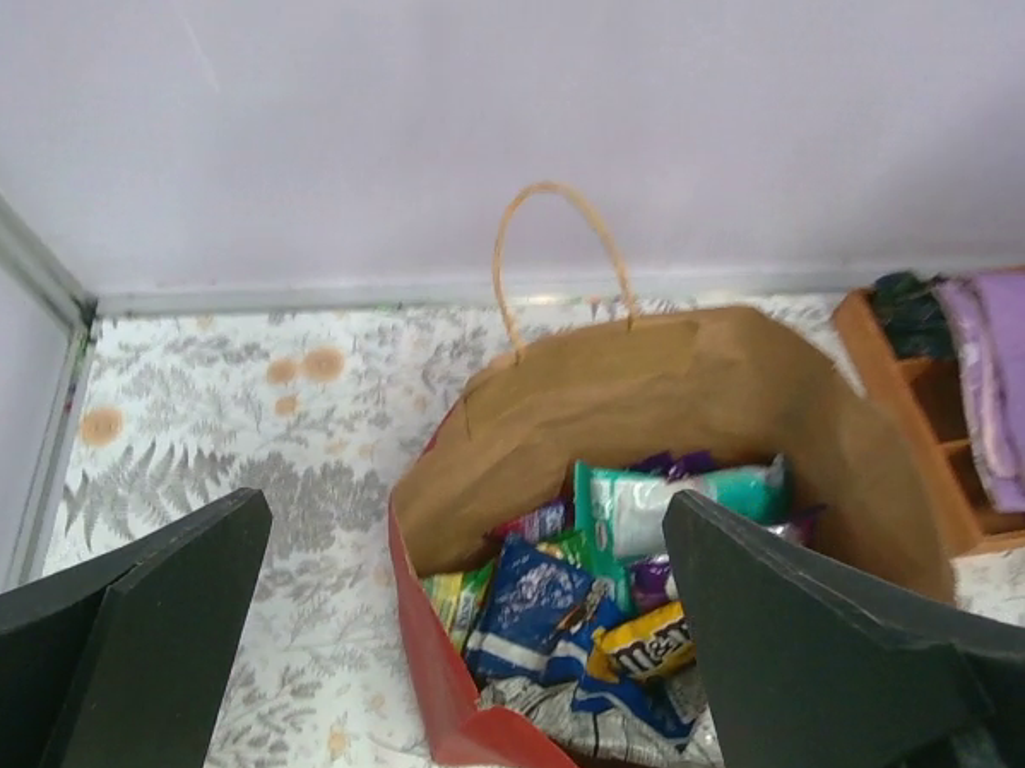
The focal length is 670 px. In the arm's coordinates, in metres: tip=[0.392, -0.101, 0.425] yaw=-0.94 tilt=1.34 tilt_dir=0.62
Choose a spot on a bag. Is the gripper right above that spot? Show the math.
Bag: at (722, 380)
Going straight down, the gripper lands at: (458, 682)
Offset right in the image ≈ 0.171 m
Offset up in the image ≈ 0.168 m
Image right, in the arm's axes = (cos(yaw), sin(yaw)) = (cos(-0.94), sin(-0.94)) = (0.590, -0.808)
Image up, in the arm's axes = (-sin(yaw), cos(yaw)) = (0.808, 0.590)
Move = offset right · image right + offset up · image up = 0.171 · (0.590, -0.808) + 0.168 · (0.808, 0.590) = (0.237, -0.039) m
Goal = tip + move = (0.392, -0.101) + (0.237, -0.039) = (0.629, -0.140) m
Distance to move = √(0.237² + (-0.039)²) = 0.240 m
Lined up (within 0.02 m)? 0.240 ≥ 0.02, so no
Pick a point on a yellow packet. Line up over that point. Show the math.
Yellow packet: at (651, 645)
Going straight down, the gripper lands at: (458, 682)
Offset right in the image ≈ 0.126 m
Offset up in the image ≈ 0.012 m
Image right, in the arm's axes = (cos(yaw), sin(yaw)) = (cos(-0.94), sin(-0.94)) = (0.590, -0.808)
Image up, in the arm's axes = (-sin(yaw), cos(yaw)) = (0.808, 0.590)
Move = offset right · image right + offset up · image up = 0.126 · (0.590, -0.808) + 0.012 · (0.808, 0.590) = (0.084, -0.095) m
Goal = tip + move = (0.392, -0.101) + (0.084, -0.095) = (0.476, -0.196) m
Distance to move = √(0.084² + (-0.095)²) = 0.127 m
Lined up before the move (within 0.02 m)? 0.127 ≥ 0.02, so no
